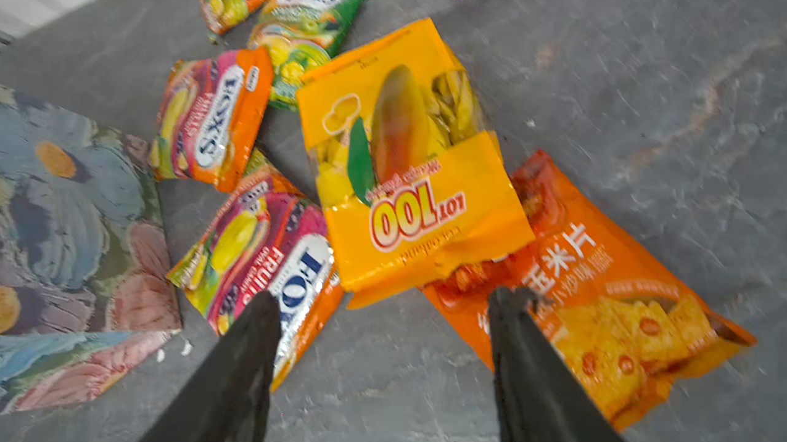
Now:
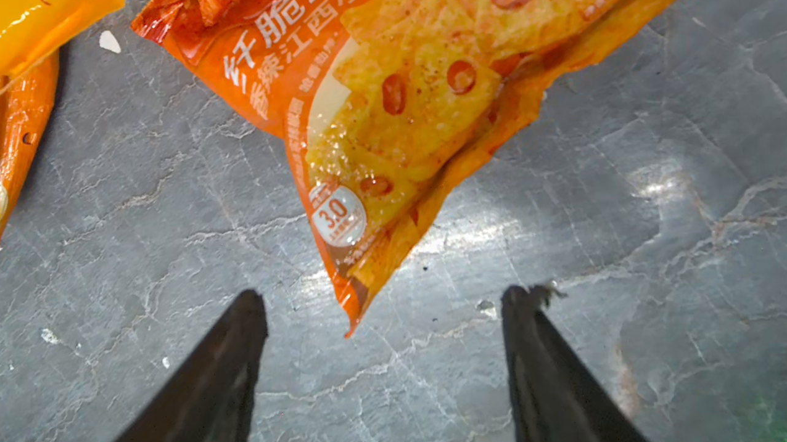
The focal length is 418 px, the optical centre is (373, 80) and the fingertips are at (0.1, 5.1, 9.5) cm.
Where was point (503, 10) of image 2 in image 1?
[646, 334]
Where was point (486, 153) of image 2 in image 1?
[638, 414]
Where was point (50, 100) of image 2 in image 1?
[336, 305]
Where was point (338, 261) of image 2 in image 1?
out of view
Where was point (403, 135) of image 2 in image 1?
[592, 389]
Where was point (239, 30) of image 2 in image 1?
[485, 299]
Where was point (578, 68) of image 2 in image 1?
[688, 377]
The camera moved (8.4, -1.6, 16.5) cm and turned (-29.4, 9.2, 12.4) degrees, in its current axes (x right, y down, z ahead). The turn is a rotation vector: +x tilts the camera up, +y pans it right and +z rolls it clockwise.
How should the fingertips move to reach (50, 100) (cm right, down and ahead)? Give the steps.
Match in image 1: (336, 305)
Lens distortion: small
Corrected for the turn = (336, 305) rotated by (29.4, -9.2, -12.4) degrees = (297, 84)
Shift in x = 297 − 50 = 247 px
Pixels from centre = 297 − 373 = -76 px
Depth = (focal length × move right − pixels from centre × move ahead) ÷ shift = (418 × 8.4 − (-76) × 16.5) ÷ 247 = (3511.2 − (-1254)) ÷ 247 = 4765.2 ÷ 247 = 19.3 cm
Right of the camera = (x − centre x) × depth ÷ focal length = (50 − 373) × 19.3 ÷ 418 = -14.9 cm
Down from the camera = (y − centre y) × depth ÷ focal length = (100 − 80) × 19.3 ÷ 418 = 0.9 cm
From the fingertips = (right, down, depth) − fingertips = (-14.9, 0.9, 19.3) − (0.1, 5.1, 9.5) = (-15.0, -4.2, 9.8) cm
Between the fingers? no
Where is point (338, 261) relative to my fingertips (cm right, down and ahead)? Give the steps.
Match in image 1: out of view, so can't triangulate
Depth by eye ≈ 12.5 cm
Right of the camera ≈ -1.1 cm
Down from the camera ≈ 5.1 cm
From the fingertips = (right, down, depth) − fingertips = (-1.1, 5.1, 12.5) − (0.1, 5.1, 9.5) = (-1.2, 0.0, 3.0) cm
Between the fingers? no
